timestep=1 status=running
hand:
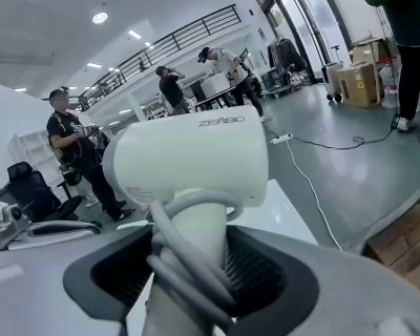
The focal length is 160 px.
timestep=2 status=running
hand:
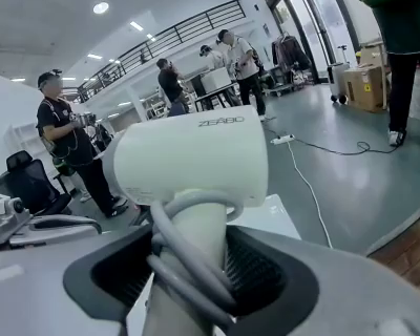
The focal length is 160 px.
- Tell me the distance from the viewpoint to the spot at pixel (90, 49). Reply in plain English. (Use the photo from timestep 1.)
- Maybe 430 centimeters.
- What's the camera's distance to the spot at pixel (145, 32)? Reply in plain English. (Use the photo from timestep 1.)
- Maybe 439 centimeters.
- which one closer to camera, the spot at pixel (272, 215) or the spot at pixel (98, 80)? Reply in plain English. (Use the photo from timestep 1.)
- The spot at pixel (272, 215) is the nearer one.
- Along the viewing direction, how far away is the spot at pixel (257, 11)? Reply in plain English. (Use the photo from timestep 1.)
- About 335 centimeters.
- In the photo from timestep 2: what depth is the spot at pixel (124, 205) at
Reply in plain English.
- I'd say 163 centimeters.
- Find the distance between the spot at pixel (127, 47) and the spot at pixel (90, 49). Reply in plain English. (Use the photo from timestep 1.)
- It's about 167 centimeters.
